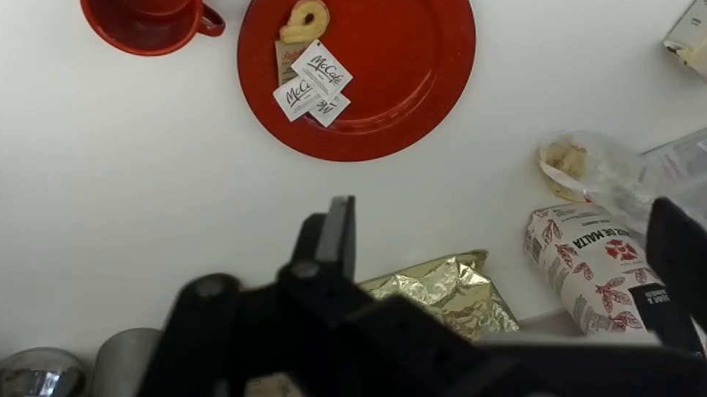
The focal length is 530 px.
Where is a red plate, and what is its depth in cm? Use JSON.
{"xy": [405, 43], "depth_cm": 57.3}
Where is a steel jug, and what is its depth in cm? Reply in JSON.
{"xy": [125, 363], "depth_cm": 68.9}
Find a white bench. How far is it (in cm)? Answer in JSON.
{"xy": [115, 187], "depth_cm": 59.3}
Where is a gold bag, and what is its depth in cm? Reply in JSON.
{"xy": [441, 297], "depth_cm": 74.8}
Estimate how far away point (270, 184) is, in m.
0.638
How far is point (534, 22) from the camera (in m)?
0.598
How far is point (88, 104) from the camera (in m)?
0.536
